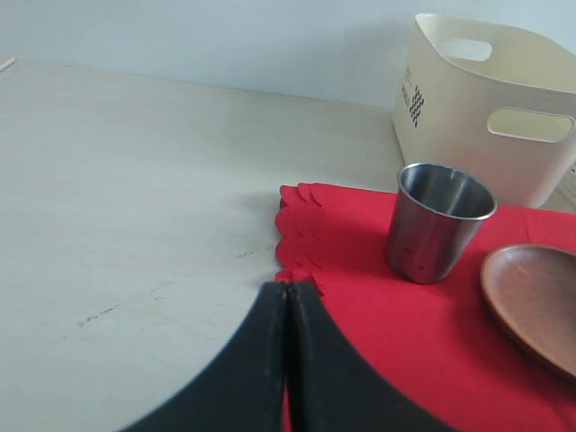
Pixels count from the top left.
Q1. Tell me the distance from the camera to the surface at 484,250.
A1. 39.1 cm

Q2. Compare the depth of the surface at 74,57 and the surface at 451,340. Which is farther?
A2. The surface at 74,57

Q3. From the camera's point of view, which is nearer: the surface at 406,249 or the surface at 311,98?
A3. The surface at 406,249

